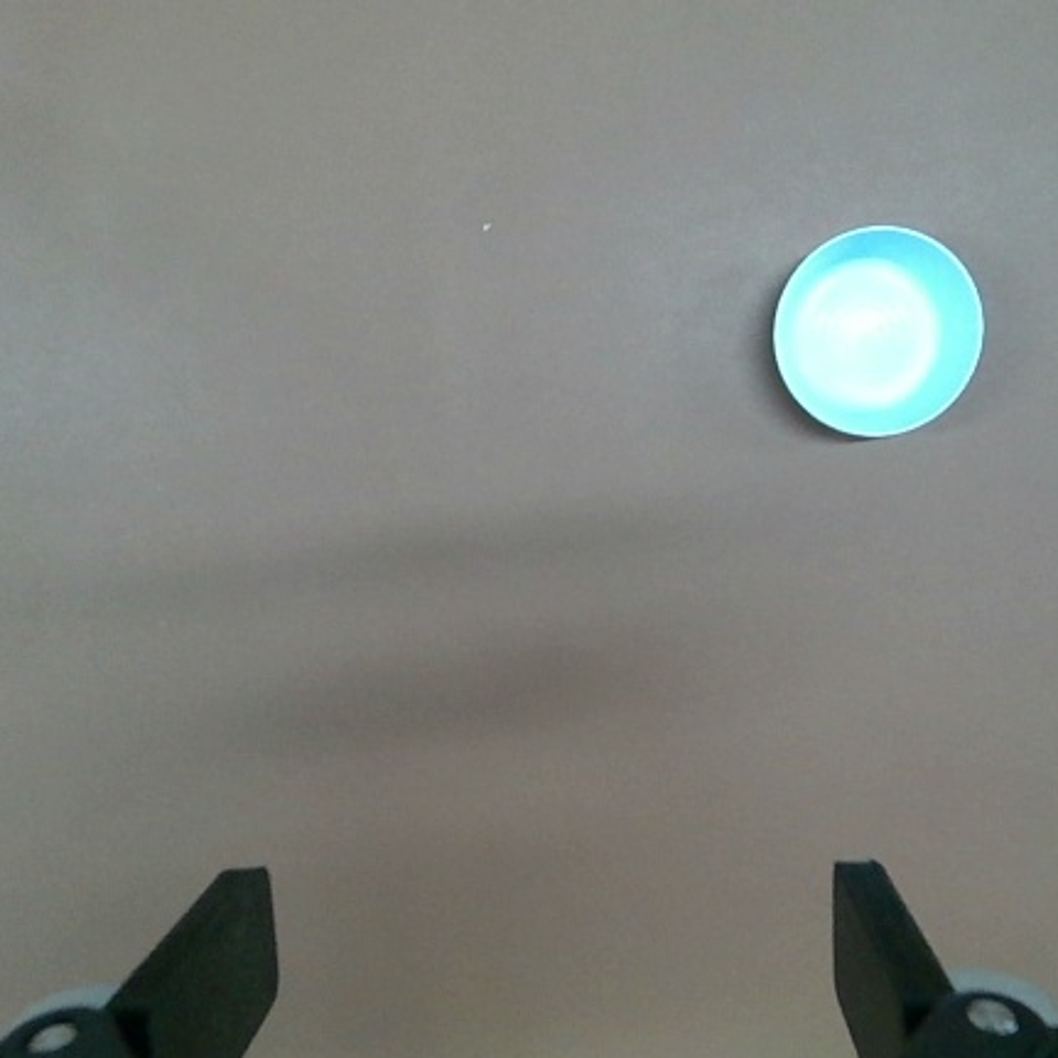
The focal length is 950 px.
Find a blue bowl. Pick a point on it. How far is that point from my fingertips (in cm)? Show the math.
Where the fingertips would meet: pixel (554, 880), depth ≈ 16.4 cm
Blue bowl: pixel (882, 310), depth ≈ 57.9 cm
Ahead = object depth - fingertip depth = 57.9 - 16.4 = 41.5 cm
Right of the fingertips ≈ 17.3 cm
Down from the fingertips ≈ -19.6 cm
Distance = sqrt(ahead^2 + right^2 + down^2) = sqrt(41.5^2 + 17.3^2 + (-19.6)^2) = 49.0 cm
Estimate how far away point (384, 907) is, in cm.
66.7
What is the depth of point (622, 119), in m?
0.577
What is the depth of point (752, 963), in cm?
65.5
